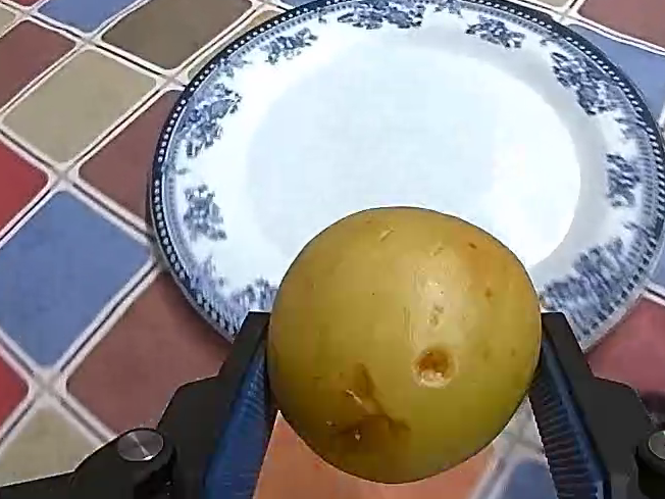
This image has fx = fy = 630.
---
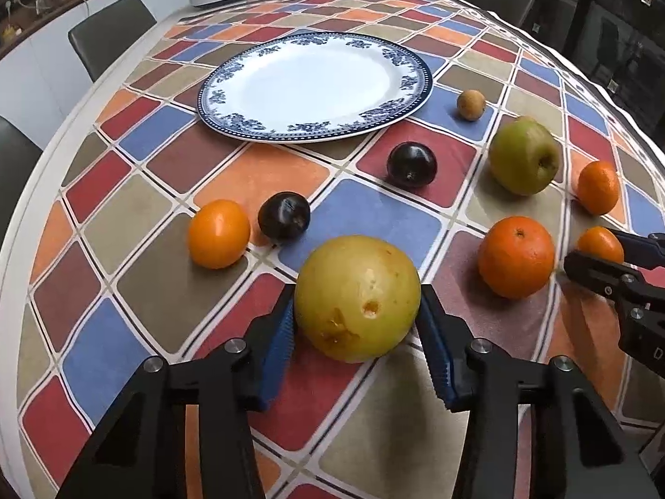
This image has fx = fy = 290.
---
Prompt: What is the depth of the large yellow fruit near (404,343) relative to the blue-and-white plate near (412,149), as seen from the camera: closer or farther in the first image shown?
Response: closer

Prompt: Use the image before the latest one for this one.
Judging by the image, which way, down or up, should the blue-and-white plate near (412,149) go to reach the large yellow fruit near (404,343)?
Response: down

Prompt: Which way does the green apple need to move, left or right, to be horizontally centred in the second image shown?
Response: left

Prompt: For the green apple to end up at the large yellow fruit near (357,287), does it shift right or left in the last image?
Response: left

